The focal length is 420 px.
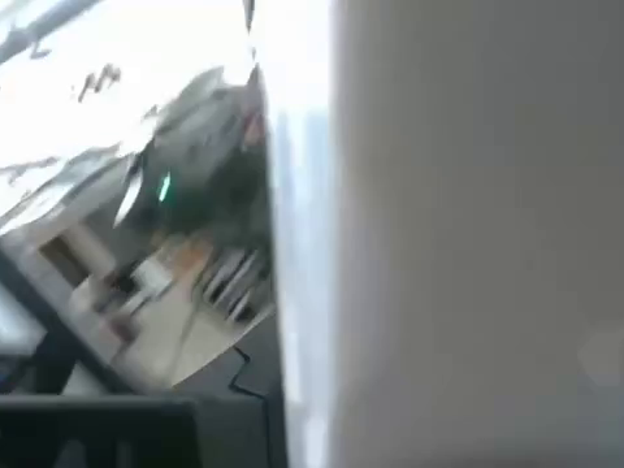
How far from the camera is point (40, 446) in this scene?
3.7cm

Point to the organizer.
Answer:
(497, 234)

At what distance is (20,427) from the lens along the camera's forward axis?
0.118 feet

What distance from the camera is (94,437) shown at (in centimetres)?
3.6

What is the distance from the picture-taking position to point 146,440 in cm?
3.6

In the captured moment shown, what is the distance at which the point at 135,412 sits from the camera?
0.035 meters
